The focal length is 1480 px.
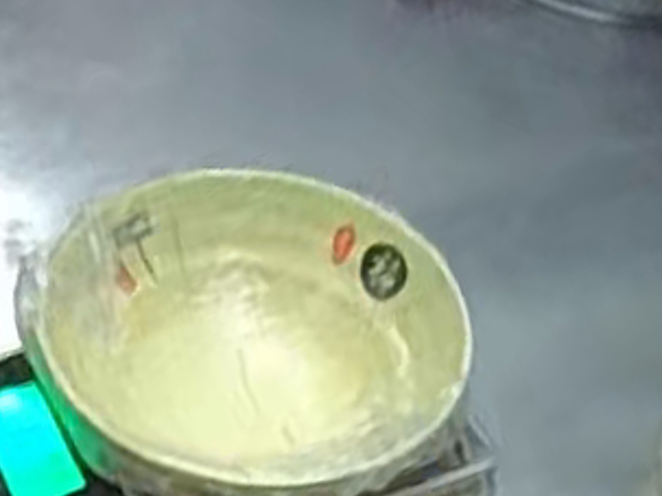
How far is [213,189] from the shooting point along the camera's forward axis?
2.161 feet

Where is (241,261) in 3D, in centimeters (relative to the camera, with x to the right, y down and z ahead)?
(-4.0, 0.6, 66.3)

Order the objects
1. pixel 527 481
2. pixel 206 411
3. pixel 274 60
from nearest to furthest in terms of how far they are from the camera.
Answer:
pixel 206 411 → pixel 527 481 → pixel 274 60

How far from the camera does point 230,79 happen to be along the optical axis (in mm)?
904

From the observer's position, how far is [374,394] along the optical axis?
2.000 feet

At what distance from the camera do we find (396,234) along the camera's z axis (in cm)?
65.0

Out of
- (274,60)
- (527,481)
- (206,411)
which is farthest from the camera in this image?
(274,60)

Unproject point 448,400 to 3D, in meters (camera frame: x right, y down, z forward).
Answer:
(0.046, 0.059, 0.575)

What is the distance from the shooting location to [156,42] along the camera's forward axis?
91.4cm

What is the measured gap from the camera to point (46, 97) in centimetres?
86.9

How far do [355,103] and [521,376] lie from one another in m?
0.221

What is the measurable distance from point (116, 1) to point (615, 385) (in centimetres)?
39.6

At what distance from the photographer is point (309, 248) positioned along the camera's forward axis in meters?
0.661

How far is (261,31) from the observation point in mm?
927

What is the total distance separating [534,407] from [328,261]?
0.501 ft

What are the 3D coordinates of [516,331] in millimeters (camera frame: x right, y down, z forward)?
(98, 44, 788)

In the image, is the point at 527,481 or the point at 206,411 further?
the point at 527,481

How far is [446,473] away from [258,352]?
0.323 feet

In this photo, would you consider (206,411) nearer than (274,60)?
Yes

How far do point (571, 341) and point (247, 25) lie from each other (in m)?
0.296

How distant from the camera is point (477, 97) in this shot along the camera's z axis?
0.914 m

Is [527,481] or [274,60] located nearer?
[527,481]

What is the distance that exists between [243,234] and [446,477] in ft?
0.458
